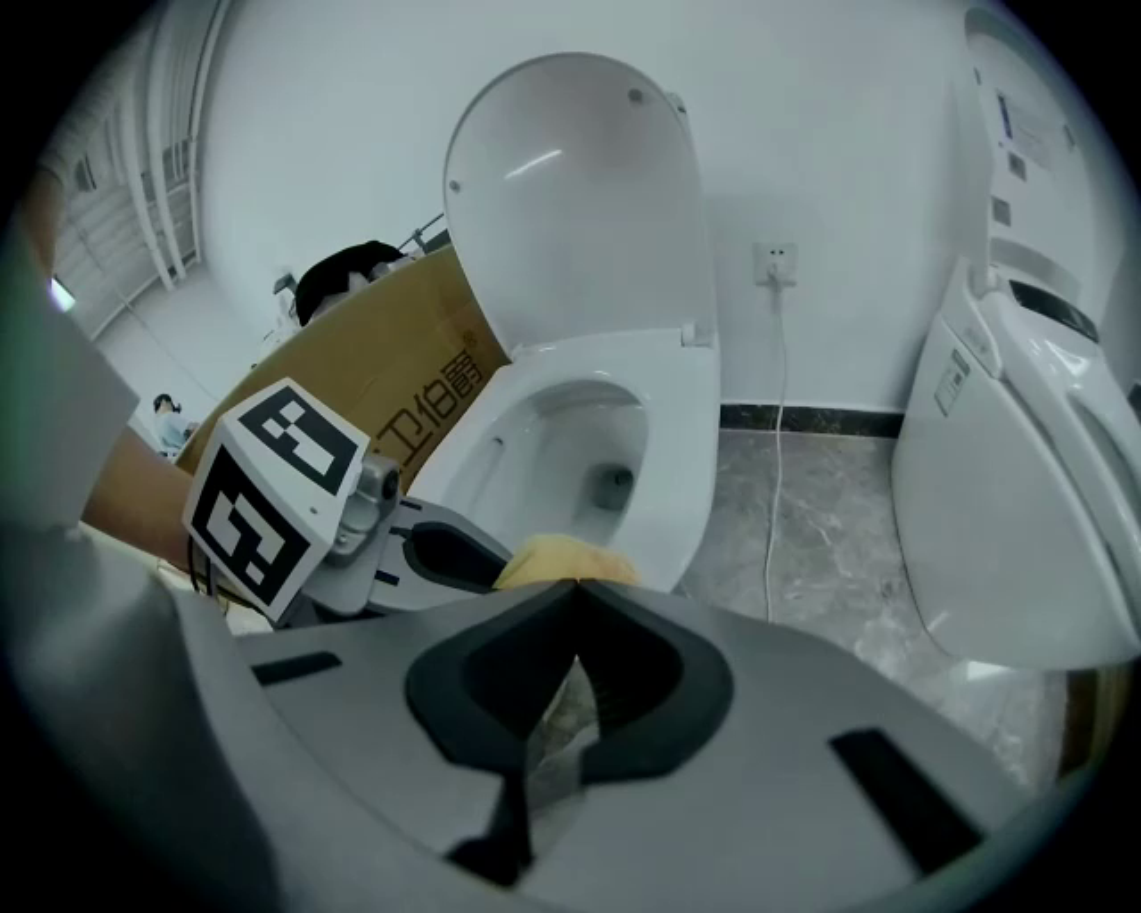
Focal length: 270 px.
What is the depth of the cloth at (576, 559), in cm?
17.3
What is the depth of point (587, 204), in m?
0.260
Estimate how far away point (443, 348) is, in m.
0.467
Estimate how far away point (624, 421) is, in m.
0.445
